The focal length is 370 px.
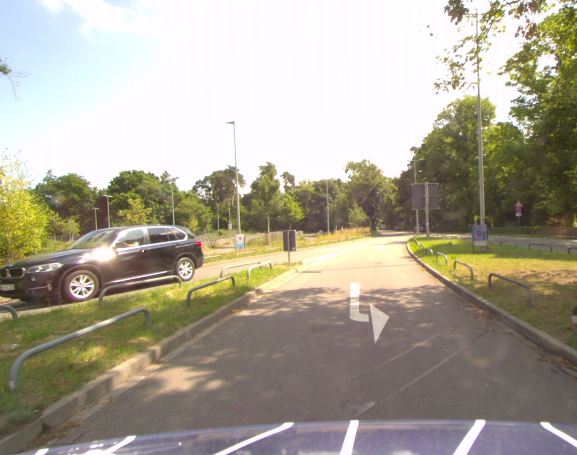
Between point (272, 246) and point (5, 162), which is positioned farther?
point (272, 246)

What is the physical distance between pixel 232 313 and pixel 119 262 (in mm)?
4293

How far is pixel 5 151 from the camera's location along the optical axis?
55.8 ft

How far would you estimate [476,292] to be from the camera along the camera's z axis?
23.8ft

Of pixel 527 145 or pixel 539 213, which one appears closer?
pixel 527 145

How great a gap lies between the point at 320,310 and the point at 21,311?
701 centimetres

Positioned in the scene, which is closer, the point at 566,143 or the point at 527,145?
the point at 566,143

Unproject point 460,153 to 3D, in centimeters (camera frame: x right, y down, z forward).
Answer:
(2697, -1160, 5423)

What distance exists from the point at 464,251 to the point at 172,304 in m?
12.6

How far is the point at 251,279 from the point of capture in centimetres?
1056

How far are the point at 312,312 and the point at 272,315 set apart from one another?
73 cm

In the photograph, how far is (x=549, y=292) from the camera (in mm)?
6518

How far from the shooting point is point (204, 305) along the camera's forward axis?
7155 millimetres

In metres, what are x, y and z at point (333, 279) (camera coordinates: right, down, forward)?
(1.48, 1.59, 11.20)

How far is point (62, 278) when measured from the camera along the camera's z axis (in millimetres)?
8805

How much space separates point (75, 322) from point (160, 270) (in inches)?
166

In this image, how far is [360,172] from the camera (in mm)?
76530

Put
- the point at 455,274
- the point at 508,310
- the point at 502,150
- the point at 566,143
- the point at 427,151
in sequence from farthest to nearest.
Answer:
the point at 427,151, the point at 502,150, the point at 566,143, the point at 455,274, the point at 508,310

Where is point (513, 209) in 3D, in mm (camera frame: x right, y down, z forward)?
(27629, -2231, 41246)

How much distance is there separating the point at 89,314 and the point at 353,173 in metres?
71.8

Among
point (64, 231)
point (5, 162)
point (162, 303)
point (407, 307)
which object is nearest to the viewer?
point (407, 307)

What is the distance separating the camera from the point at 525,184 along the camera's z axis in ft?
125

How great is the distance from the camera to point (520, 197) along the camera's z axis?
41.2 metres
